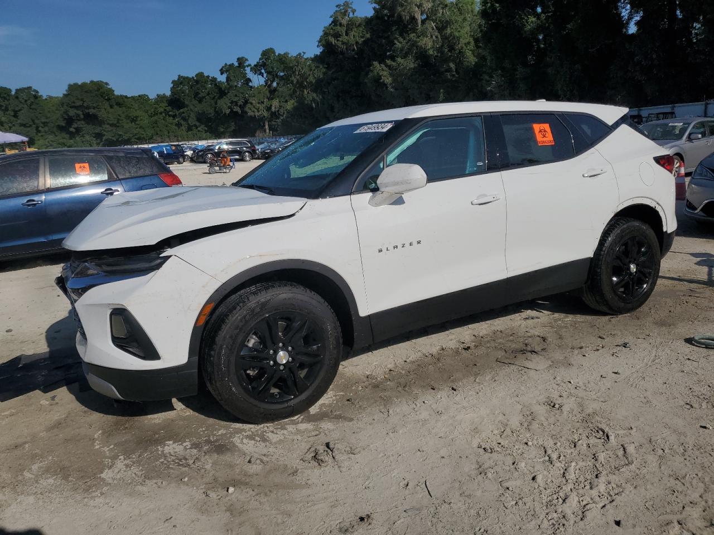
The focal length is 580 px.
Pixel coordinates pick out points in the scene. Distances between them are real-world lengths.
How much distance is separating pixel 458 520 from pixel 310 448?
94 centimetres

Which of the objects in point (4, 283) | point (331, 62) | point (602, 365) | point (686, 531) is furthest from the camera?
point (331, 62)

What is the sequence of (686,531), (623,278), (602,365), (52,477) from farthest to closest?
1. (623,278)
2. (602,365)
3. (52,477)
4. (686,531)

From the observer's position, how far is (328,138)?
4.30 meters

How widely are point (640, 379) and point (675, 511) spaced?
137cm

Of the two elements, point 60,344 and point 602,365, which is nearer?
point 602,365

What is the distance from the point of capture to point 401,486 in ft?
9.06

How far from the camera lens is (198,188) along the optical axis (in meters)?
4.18

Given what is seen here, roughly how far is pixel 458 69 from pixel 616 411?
4898cm

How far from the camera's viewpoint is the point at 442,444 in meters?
3.10

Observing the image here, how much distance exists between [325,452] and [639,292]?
3.17 m

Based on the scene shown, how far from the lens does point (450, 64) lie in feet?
161

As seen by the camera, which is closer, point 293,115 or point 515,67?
point 515,67

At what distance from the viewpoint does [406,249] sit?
359cm

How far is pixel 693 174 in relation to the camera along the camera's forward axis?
823 cm

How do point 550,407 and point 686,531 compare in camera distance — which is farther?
point 550,407

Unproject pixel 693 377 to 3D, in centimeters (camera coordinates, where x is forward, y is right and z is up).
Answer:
(372, 216, -71)

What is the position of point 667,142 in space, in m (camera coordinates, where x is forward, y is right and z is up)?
(13.80, 7.39, 2.98)

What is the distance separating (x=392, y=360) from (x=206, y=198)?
5.76ft

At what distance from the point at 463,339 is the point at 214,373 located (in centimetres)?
219

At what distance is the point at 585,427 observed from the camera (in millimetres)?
3186

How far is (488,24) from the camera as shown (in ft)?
117

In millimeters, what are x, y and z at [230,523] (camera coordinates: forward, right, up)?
(2568, -558, -1133)
